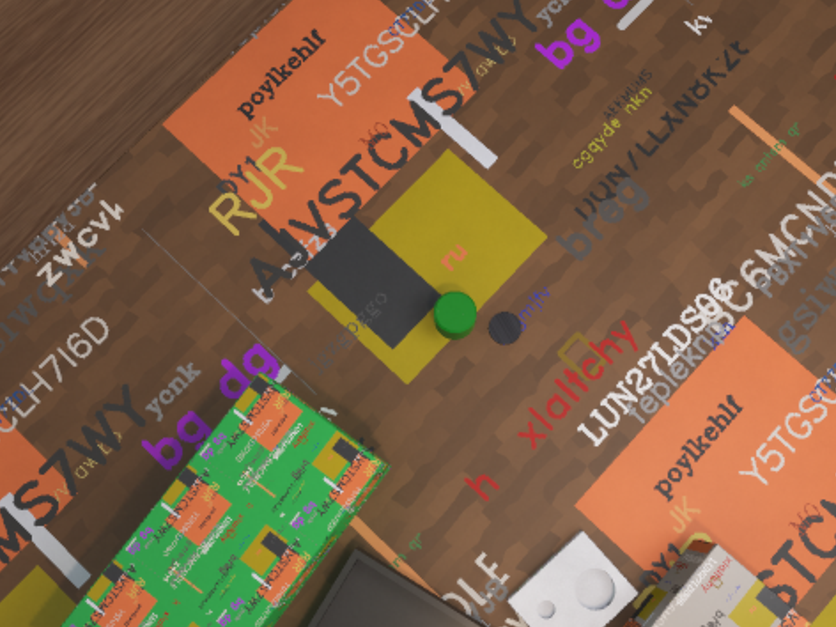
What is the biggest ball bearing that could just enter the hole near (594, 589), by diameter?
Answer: 1in
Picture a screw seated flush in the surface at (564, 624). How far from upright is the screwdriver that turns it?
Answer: 1 deg
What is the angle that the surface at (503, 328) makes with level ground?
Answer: 0 deg
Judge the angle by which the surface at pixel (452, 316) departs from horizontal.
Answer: 0 deg
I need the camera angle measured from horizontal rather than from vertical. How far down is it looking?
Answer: 77 deg
